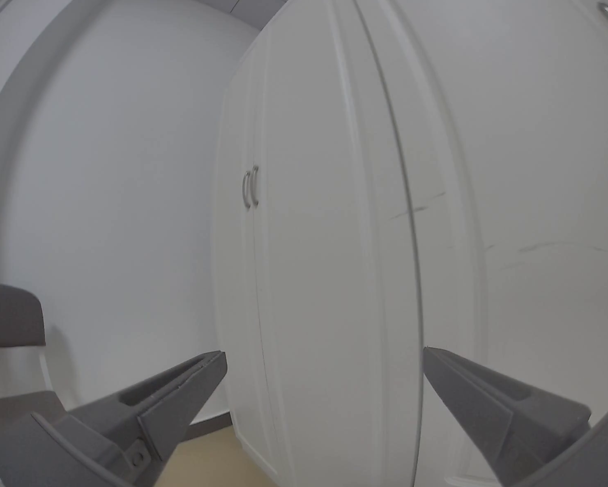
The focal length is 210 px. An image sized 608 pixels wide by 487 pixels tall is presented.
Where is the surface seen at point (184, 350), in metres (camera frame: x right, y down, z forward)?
(-0.568, 0.494, 0.868)

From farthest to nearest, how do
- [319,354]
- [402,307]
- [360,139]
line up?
[319,354] > [360,139] > [402,307]

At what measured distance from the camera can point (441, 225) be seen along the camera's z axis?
20.3cm

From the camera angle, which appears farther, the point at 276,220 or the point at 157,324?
the point at 157,324

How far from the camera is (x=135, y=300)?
775mm

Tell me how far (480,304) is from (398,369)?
13.4cm

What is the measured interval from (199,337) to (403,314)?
1004mm

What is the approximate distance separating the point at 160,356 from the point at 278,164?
96.1 cm

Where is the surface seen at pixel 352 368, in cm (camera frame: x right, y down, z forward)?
(7.2, 19.2, 29.2)

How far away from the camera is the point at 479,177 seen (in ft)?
0.554

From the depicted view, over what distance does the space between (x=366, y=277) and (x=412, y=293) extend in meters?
0.068

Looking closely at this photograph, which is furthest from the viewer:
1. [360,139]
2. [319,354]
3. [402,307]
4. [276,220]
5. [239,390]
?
[239,390]

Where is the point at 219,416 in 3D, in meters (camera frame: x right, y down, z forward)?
(-0.462, 0.895, 0.887)

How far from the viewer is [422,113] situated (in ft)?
0.692

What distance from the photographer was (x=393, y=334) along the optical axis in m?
0.243

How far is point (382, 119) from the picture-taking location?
25.6 cm

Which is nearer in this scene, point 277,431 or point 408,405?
point 408,405

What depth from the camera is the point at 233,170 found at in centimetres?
67.5

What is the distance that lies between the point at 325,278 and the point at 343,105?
28.6 cm

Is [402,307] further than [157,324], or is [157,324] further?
[157,324]

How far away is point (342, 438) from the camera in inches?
11.74

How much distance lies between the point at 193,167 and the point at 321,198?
0.953m

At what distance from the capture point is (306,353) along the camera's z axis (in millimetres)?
376
